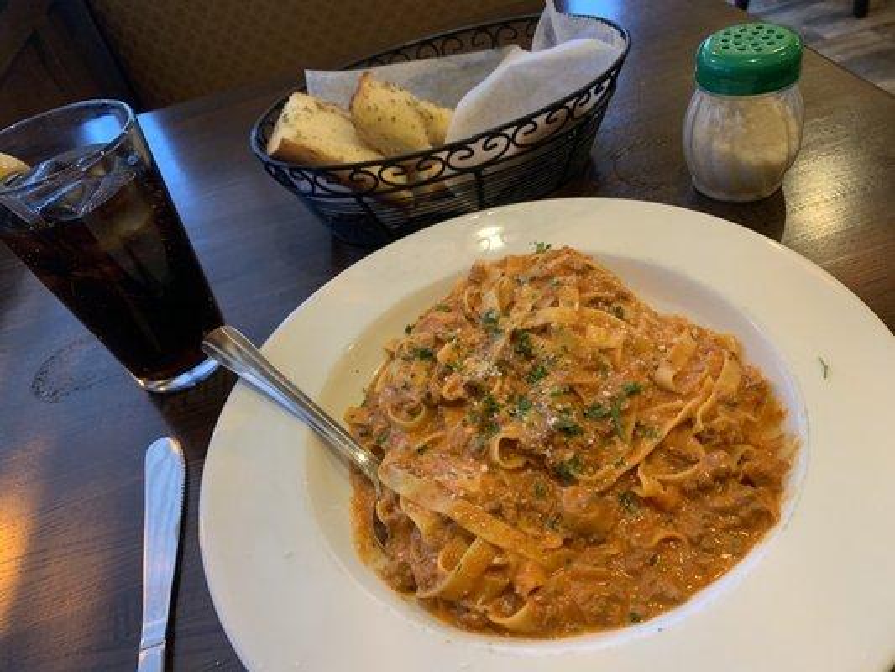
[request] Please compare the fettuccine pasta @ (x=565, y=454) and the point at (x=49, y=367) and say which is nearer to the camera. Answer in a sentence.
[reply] In this photo, of the fettuccine pasta @ (x=565, y=454) and the point at (x=49, y=367), the one closer to the camera is the fettuccine pasta @ (x=565, y=454).
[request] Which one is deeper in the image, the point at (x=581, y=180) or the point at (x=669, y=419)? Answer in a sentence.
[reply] Of the point at (x=669, y=419) and the point at (x=581, y=180), the more remote from the camera is the point at (x=581, y=180).
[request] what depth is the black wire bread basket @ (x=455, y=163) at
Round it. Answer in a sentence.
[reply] The black wire bread basket @ (x=455, y=163) sits 0.64 m from the camera.
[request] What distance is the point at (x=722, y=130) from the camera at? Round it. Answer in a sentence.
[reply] The distance between the lens and the point at (x=722, y=130) is 0.61 m.
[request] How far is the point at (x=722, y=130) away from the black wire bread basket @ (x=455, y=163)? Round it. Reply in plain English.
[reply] Straight-line distance, the point at (x=722, y=130) to the black wire bread basket @ (x=455, y=163): 0.15 m.
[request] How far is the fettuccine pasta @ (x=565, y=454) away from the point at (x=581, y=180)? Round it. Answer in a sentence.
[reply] The segment joining the fettuccine pasta @ (x=565, y=454) and the point at (x=581, y=180) has a length of 0.23 m.
